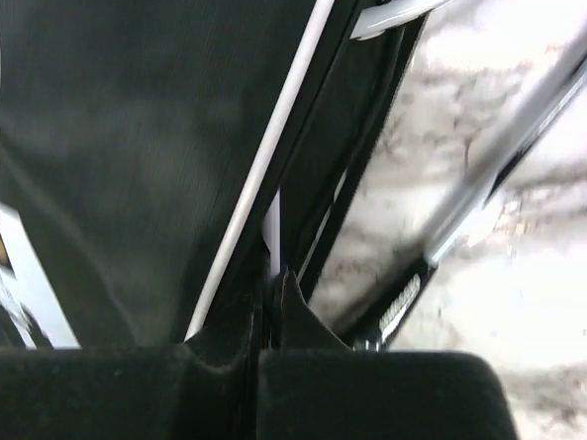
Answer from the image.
Is it the thin white racket shaft at 259,165 or the spot at pixel 387,71 that's farther from the camera? Answer: The spot at pixel 387,71.
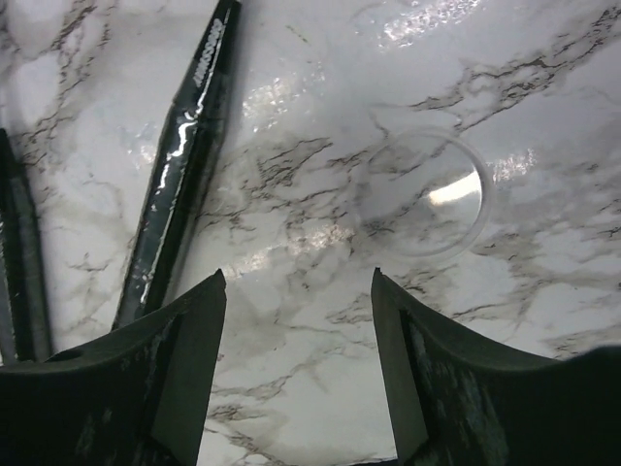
Is it the spot at pixel 487,90 or the spot at pixel 251,163 that's farther from the camera? Answer: The spot at pixel 251,163.
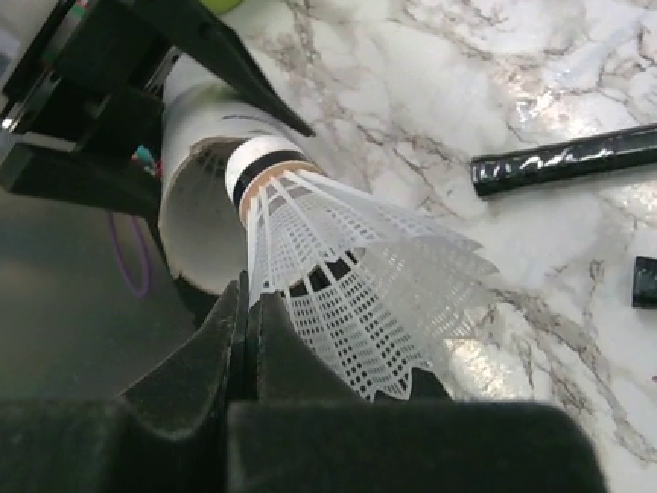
Is it the spot at pixel 53,178 or the spot at pixel 274,317 that's farther from the camera? Answer: The spot at pixel 53,178.
